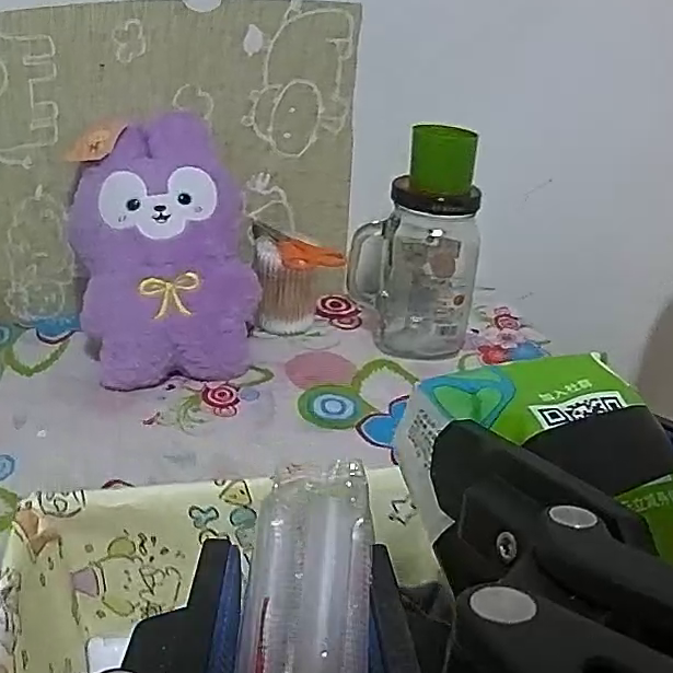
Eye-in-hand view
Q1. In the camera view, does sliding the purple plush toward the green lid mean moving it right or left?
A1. right

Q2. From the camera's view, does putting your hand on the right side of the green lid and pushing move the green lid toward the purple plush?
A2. yes

